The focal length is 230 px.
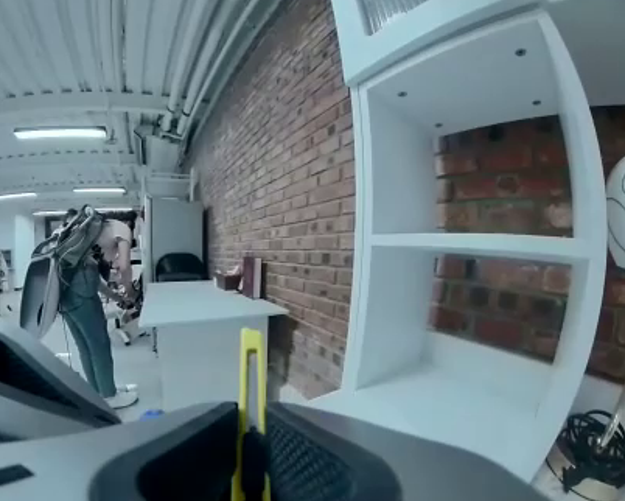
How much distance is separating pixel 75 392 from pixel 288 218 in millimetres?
1030

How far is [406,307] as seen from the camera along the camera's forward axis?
0.413 metres

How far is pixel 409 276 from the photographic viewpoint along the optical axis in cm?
41.4

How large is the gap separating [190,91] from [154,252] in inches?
59.51

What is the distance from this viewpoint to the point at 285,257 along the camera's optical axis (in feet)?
3.497

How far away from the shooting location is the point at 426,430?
248 millimetres

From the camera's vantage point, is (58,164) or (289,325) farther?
(58,164)

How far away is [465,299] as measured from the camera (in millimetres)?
492

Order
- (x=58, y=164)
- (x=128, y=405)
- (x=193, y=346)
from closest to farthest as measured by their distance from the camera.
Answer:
(x=193, y=346) → (x=128, y=405) → (x=58, y=164)

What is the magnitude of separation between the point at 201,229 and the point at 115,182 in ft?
9.857

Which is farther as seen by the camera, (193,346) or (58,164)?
(58,164)

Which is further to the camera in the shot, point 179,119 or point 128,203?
point 128,203

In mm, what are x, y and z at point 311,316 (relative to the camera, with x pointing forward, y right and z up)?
(904, 2, -259)

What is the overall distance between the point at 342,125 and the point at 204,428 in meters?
0.903

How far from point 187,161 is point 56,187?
2.675 meters

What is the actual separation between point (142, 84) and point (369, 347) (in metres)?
3.158

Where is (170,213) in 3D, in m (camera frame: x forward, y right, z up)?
(1.881, -1.268, 0.372)

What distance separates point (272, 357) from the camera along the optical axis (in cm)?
112.0

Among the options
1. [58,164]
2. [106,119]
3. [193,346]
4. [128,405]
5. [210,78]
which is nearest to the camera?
[193,346]

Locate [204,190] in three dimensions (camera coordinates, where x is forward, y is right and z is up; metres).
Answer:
(2.293, -1.110, 0.665)

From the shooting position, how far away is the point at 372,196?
13.50 inches

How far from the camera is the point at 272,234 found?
116.3cm

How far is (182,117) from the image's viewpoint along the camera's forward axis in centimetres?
212.0
